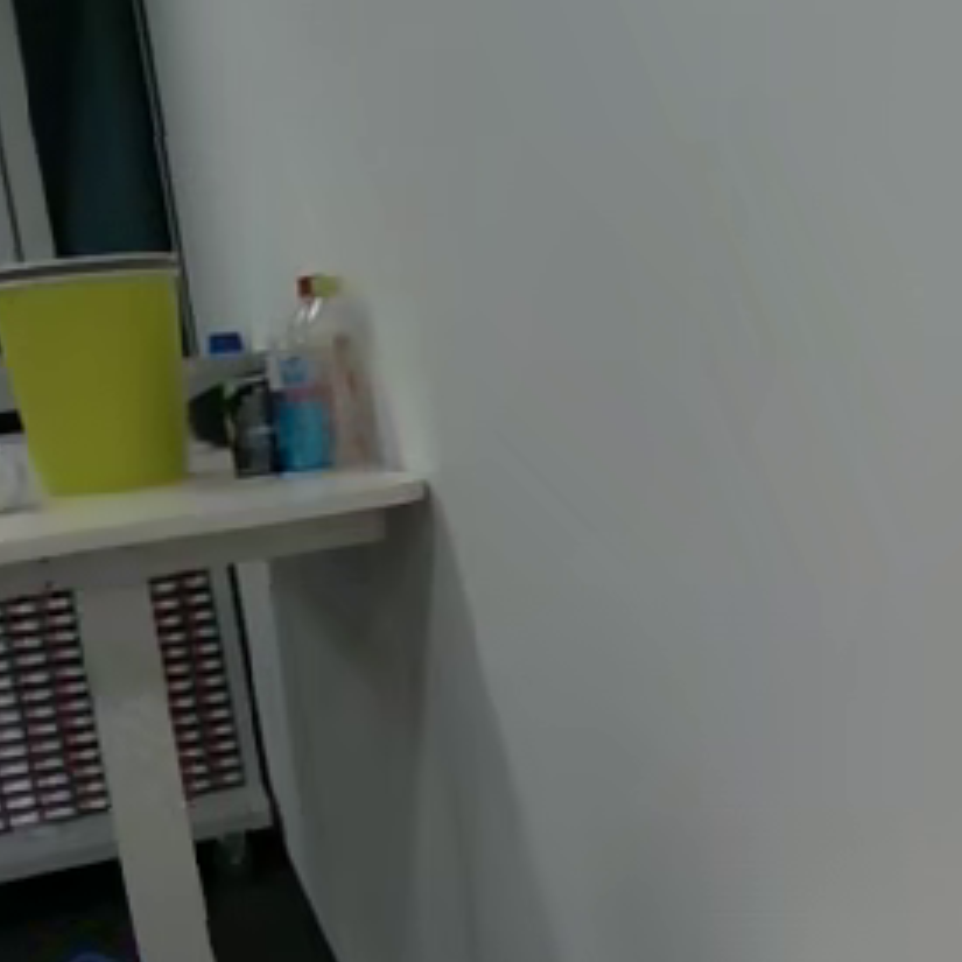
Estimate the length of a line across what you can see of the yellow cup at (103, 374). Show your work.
Real size ≈ 17.0 cm
Endpoints: (12, 384), (179, 367)
Size in pixels = sqrt((179 - 12)^2 + (384 - 367)^2) = 168 px
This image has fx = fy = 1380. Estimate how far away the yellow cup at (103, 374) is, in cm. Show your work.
Distance from the camera = focal length * real size / size in pixels = 1380 * 17.0 / 168 = 139.6 cm
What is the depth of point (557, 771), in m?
1.104
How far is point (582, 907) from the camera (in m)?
1.100
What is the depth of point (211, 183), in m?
2.478
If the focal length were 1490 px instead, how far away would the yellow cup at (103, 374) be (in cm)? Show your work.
Distance from the camera = focal length * real size / size in pixels = 1490 * 17.0 / 168 = 150.8 cm
